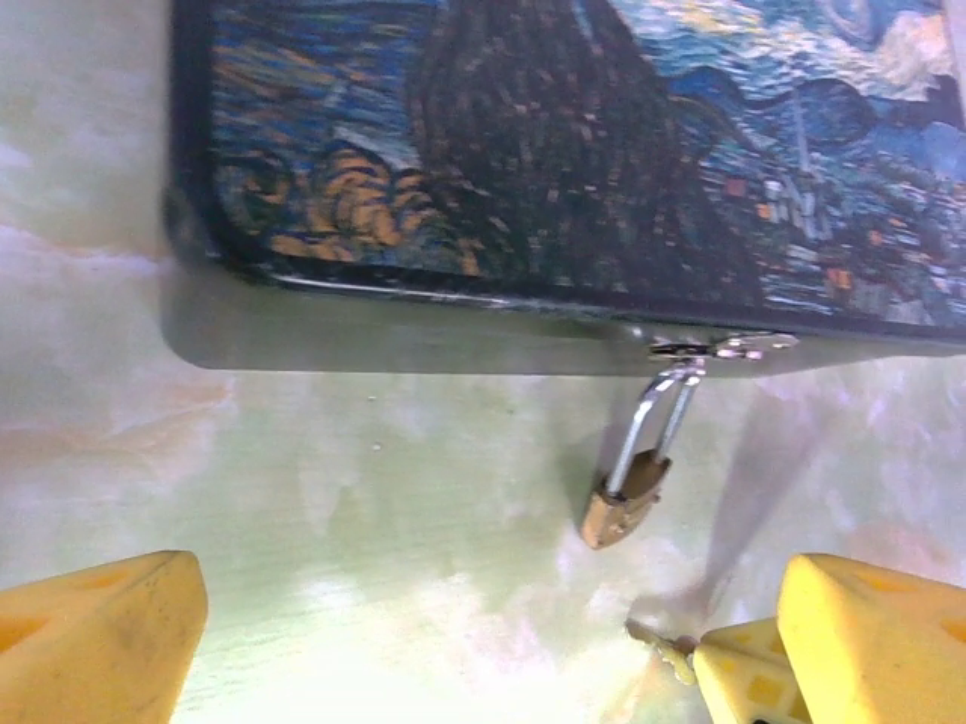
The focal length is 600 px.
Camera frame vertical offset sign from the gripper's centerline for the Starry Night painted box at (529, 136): up
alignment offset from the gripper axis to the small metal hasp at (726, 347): 5cm to the right, 1cm up
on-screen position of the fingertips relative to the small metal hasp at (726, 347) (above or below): below
